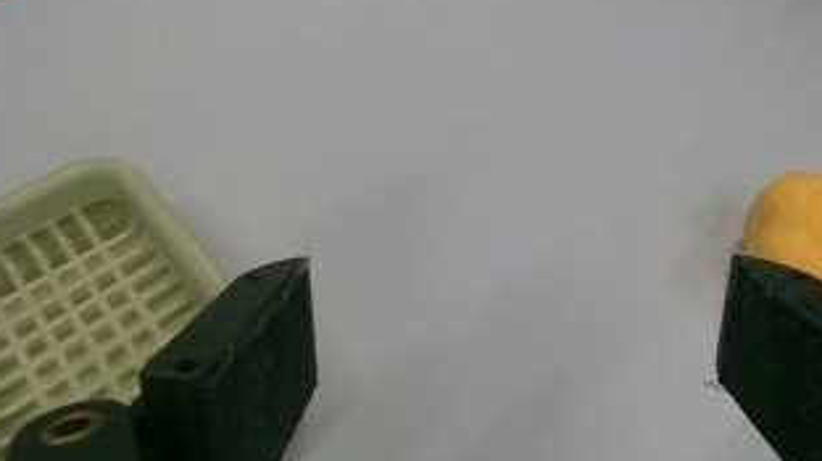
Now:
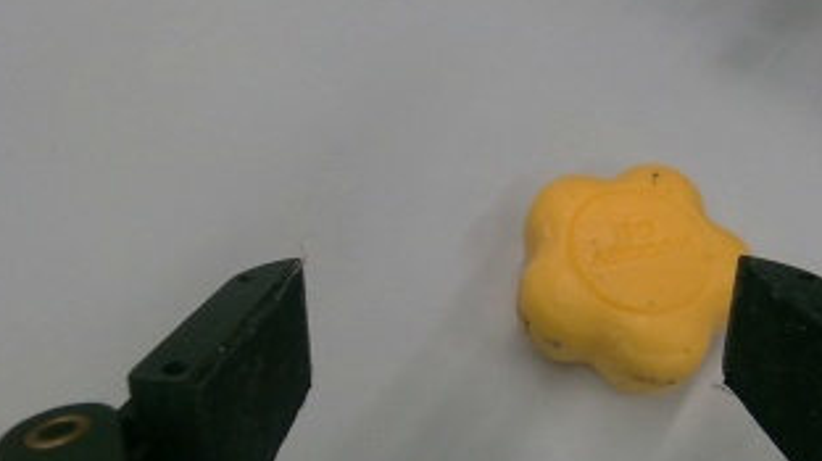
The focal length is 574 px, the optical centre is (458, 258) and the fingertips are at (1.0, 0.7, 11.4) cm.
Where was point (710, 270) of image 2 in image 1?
out of view
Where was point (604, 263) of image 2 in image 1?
out of view
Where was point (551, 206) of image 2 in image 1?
[787, 190]
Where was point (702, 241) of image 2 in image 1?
out of view
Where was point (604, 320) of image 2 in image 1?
out of view
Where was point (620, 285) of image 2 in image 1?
out of view
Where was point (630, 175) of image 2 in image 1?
out of view
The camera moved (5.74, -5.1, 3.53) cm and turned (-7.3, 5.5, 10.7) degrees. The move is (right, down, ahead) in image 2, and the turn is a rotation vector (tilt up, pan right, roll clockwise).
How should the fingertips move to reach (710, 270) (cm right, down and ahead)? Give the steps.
Same point in image 1: out of view, so can't triangulate
Depth by eye: about 14.7 cm
Right of the camera = (x - centre x) * depth / focal length = (710 - 458) * 14.7 / 574 = 6.5 cm
Down from the camera = (y - centre y) * depth / focal length = (270 - 258) * 14.7 / 574 = 0.3 cm
Offset = (right, down, depth) - fingertips = (6.5, 0.3, 14.7) - (1.0, 0.7, 11.4) = (5.5, -0.4, 3.3) cm
Would the fingertips close on that exact spot? no
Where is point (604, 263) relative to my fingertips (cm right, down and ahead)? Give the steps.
Same point in image 1: out of view, so can't triangulate
Depth by eye: about 14.7 cm
Right of the camera = (x - centre x) * depth / focal length = (604 - 458) * 14.7 / 574 = 3.7 cm
Down from the camera = (y - centre y) * depth / focal length = (263 - 258) * 14.7 / 574 = 0.1 cm
Offset = (right, down, depth) - fingertips = (3.7, 0.1, 14.7) - (1.0, 0.7, 11.4) = (2.7, -0.6, 3.3) cm
Would the fingertips close on that exact spot? no
